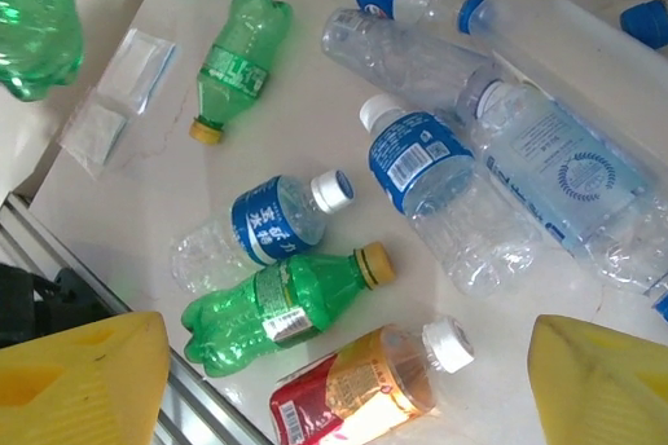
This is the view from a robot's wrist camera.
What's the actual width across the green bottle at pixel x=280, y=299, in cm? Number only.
6
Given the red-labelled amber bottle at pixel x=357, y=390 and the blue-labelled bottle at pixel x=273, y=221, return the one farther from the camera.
blue-labelled bottle
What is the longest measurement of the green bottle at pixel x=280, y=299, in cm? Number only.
16
